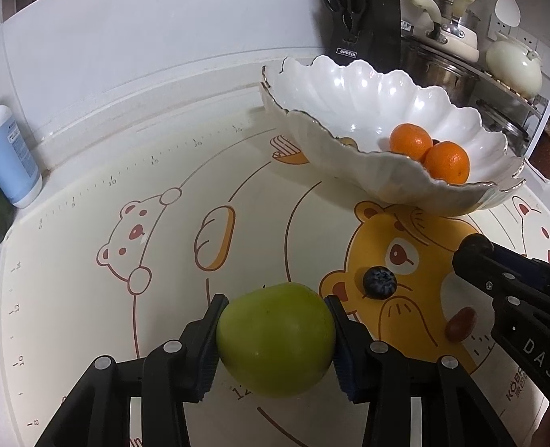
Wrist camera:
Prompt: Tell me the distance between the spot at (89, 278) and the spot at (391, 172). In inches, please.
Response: approx. 8.3 in

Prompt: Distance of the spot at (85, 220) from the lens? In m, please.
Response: approx. 0.174 m

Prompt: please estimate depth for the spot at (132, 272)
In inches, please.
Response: approx. 5.7 in

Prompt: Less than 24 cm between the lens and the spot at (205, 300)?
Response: yes

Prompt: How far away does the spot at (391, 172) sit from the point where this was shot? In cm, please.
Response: approx. 12.5 cm

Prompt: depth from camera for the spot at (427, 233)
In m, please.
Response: approx. 0.173 m

